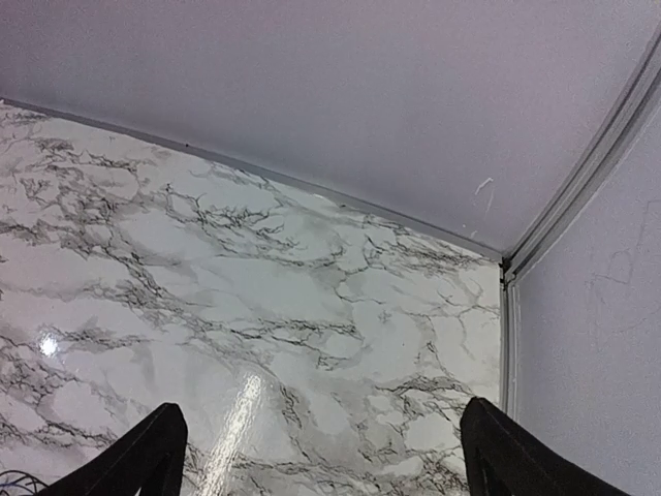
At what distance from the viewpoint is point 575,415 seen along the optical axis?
0.843ft

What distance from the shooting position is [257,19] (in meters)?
0.355

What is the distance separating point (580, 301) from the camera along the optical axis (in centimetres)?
32.2

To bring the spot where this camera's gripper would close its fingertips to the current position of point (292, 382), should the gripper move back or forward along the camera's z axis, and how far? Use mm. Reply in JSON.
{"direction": "forward", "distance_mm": 215}

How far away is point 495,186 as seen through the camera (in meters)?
0.424

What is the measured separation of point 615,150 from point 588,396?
0.898 feet

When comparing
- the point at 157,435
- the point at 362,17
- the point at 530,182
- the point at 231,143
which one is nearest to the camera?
the point at 157,435

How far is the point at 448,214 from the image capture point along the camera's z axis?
1.567 ft

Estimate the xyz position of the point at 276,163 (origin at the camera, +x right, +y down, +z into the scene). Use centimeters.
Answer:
(-6.5, -11.7, 49.9)

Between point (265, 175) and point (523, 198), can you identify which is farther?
point (265, 175)

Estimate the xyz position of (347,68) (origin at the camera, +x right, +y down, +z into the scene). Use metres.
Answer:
(0.029, -0.203, 0.375)

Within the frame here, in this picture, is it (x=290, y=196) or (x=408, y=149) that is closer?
(x=408, y=149)

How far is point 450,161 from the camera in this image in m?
0.422

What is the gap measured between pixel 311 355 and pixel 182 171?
0.310 metres

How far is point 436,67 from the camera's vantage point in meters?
0.343

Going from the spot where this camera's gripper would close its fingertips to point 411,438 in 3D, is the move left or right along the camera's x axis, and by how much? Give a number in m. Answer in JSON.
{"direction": "right", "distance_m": 0.082}

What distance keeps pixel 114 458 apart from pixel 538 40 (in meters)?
0.436

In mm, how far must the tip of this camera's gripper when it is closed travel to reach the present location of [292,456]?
214

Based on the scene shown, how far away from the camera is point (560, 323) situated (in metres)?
0.346

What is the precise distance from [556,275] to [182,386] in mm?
446

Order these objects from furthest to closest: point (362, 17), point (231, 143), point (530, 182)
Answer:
point (231, 143), point (530, 182), point (362, 17)

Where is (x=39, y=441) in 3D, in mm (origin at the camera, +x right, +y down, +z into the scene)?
(-252, 175, 214)

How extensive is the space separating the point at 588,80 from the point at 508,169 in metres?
0.155

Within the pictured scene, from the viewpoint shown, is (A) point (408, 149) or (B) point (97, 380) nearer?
(B) point (97, 380)

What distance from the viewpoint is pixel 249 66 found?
0.403m

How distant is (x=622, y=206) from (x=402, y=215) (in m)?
0.290

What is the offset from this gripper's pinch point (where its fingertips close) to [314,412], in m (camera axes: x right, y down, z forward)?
(-0.008, 0.097, 0.201)
